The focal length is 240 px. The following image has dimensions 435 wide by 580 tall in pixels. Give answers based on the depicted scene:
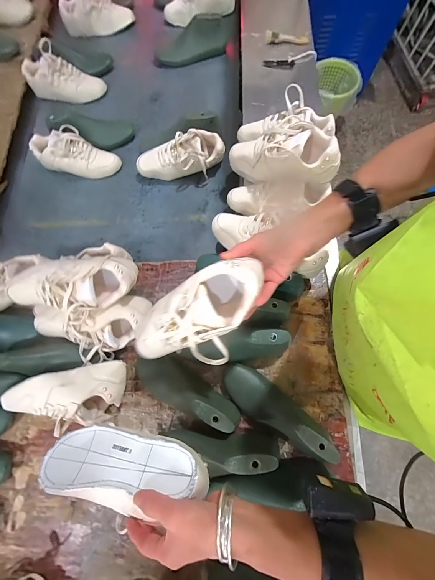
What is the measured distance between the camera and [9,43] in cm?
82.8

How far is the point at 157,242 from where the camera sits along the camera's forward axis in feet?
2.277

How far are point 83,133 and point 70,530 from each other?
99.8 centimetres

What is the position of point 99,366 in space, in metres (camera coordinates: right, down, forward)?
(-0.244, 0.159, 0.506)

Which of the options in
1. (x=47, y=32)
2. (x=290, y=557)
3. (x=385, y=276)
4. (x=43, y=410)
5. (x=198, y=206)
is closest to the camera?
(x=385, y=276)

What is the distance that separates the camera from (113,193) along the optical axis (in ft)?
2.462

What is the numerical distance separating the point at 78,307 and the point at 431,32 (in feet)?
7.148

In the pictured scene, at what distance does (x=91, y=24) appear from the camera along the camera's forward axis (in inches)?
34.67

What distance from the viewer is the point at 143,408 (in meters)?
0.548

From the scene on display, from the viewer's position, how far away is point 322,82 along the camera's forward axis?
1.366 meters

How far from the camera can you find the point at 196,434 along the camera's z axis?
484 mm

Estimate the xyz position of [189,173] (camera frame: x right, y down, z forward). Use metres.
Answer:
(-0.081, -0.340, 0.717)

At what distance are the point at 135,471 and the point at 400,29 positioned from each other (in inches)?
93.46

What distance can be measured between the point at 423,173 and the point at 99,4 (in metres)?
1.199

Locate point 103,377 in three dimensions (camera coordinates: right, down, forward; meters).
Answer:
(-0.231, 0.177, 0.495)

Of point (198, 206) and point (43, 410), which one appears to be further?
point (198, 206)

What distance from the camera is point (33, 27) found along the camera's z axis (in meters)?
0.868

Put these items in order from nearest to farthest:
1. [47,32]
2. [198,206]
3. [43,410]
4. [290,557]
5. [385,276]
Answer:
1. [385,276]
2. [290,557]
3. [43,410]
4. [198,206]
5. [47,32]

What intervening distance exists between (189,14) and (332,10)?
0.857m

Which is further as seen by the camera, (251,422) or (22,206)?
(22,206)

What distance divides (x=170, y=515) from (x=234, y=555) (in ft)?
0.243

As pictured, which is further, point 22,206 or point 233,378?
point 22,206

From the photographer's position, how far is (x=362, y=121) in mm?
1512
